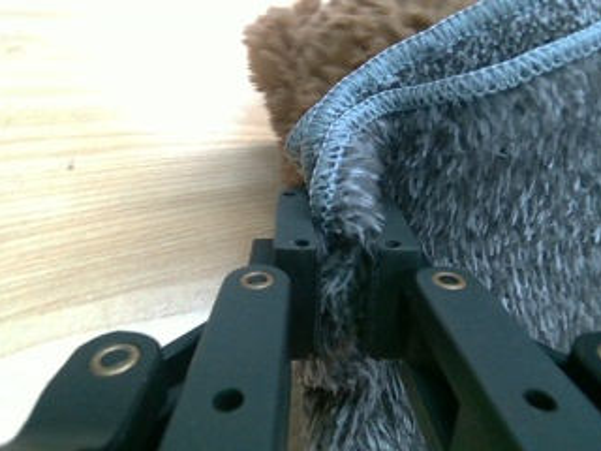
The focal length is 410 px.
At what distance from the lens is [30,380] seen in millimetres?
130

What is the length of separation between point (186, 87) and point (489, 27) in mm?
176

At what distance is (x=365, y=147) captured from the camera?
10.1 cm

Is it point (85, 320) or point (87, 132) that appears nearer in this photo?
point (85, 320)

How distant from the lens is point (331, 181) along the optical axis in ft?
0.315

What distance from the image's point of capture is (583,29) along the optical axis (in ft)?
0.343

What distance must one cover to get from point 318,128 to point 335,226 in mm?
28

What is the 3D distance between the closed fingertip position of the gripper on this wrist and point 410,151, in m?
0.028

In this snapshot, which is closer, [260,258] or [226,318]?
[226,318]

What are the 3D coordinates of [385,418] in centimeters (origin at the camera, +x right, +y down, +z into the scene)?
(2.0, 4.6, 9.6)

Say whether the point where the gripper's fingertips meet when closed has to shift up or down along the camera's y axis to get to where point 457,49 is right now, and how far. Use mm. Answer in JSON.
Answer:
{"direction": "up", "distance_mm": 41}

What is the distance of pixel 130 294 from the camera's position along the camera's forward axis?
0.155 metres

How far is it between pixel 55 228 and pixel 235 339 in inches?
5.36

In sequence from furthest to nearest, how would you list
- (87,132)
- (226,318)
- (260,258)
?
(87,132) → (260,258) → (226,318)

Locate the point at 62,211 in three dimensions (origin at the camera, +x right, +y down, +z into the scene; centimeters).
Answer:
(-9.8, -0.6, 16.8)

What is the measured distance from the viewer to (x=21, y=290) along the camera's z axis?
0.477 ft

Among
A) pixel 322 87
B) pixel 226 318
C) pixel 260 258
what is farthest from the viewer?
pixel 322 87

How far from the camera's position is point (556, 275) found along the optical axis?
0.388ft

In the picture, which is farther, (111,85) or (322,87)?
(111,85)

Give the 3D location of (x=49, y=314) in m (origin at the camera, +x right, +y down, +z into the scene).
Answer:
(-0.088, 0.031, 0.143)

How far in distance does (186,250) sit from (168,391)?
113mm

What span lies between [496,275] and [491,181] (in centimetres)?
2.8

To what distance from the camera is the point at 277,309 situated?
6.7 cm

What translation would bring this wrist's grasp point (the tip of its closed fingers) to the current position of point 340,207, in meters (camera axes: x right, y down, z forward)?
(0.003, 0.000, -0.015)

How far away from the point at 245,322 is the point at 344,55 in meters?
0.097

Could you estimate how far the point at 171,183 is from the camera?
191 mm

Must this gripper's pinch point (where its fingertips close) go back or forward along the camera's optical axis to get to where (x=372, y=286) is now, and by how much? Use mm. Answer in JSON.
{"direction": "back", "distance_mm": 22}
